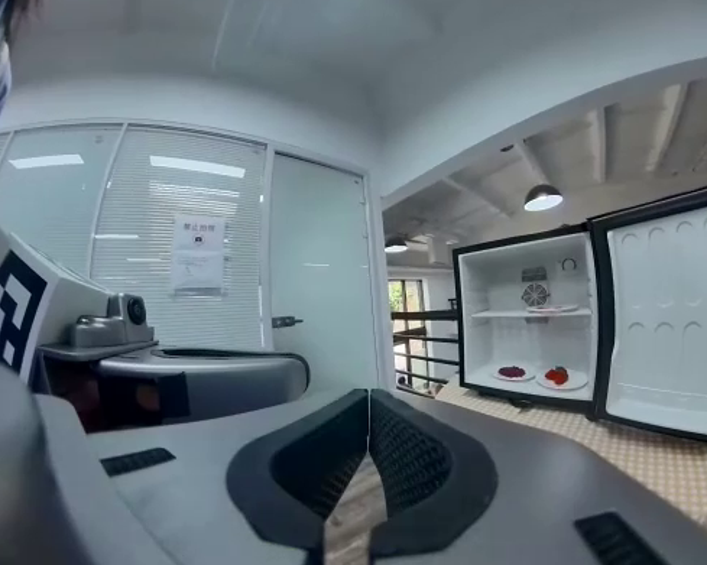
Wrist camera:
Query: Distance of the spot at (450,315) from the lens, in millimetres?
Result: Somewhere near 1516 mm.
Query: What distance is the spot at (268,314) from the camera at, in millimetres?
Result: Estimated at 1402 mm.
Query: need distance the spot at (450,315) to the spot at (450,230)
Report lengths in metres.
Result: About 4.158 m, straight-line.
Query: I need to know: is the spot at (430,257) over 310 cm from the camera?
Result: yes
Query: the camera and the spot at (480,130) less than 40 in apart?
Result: no
